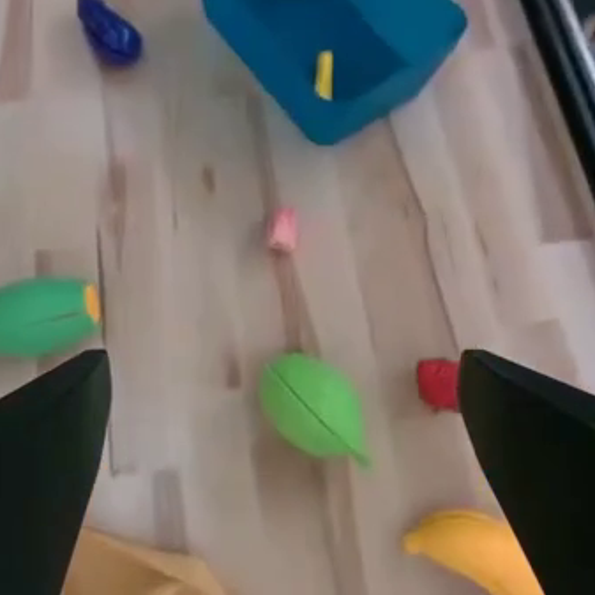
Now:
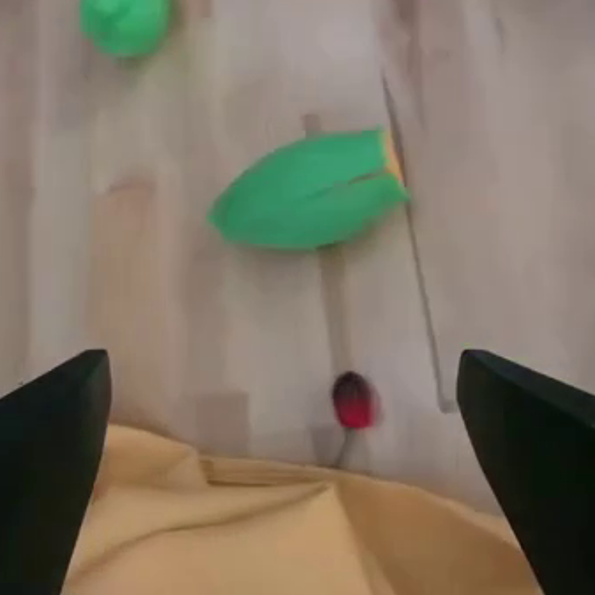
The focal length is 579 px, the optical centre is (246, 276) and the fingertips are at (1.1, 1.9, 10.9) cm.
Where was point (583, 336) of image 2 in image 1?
[199, 425]
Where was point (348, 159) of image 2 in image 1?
[62, 300]
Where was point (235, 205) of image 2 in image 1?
out of view
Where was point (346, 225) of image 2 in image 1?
[58, 343]
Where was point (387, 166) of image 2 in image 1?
[87, 308]
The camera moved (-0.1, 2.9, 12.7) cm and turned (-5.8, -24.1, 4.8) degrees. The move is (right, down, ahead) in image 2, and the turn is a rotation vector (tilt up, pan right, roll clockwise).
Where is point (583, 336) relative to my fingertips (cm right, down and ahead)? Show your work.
Match in image 1: (199, 425)
Lens distortion: small
Without the rotation = (199, 425) rotated by (5.8, 24.1, -4.8) degrees = (460, 363)
Disparity in x = 460 − 583 = -123 px
Pixels from centre = 460 − 246 = 214 px
Depth = (focal length × move right − pixels from centre × move ahead) / disparity = (579 × (-0.1) − 214 × 12.7) / (-123) = (-57.9 − 2717.8) / (-123) = -2775.7 / (-123) = 22.6 cm
Right of the camera ≈ 13.3 cm
Down from the camera ≈ 2.4 cm
From the fingertips = (right, down, depth) − fingertips = (13.3, 2.4, 22.6) − (1.1, 1.9, 10.9) = (12.2, 0.5, 11.7) cm
Between the fingers? no
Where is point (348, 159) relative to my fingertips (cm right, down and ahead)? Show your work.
Match in image 1: (62, 300)
Lens distortion: small
Without the rotation = (62, 300) rotated by (5.8, 24.1, -4.8) degrees = (312, 245)
Disparity in y = 245 − 159 = 86 px
Pixels from centre = 245 − 276 = -31 px
Depth = (focal length × move down − pixels from centre × move ahead) / disparity = (579 × 2.9 − (-31) × 12.7) / 86 = (1679.1 − (-393.7)) / 86 = 2072.8 / 86 = 24.1 cm
Right of the camera = (x − centre x) × depth / focal length = (348 − 246) × 24.1 / 579 = 4.2 cm
Down from the camera = (y − centre y) × depth / focal length = (159 − 276) × 24.1 / 579 = -4.9 cm
From the fingertips = (right, down, depth) − fingertips = (4.2, -4.9, 24.1) − (1.1, 1.9, 10.9) = (3.1, -6.8, 13.2) cm
Between the fingers? no
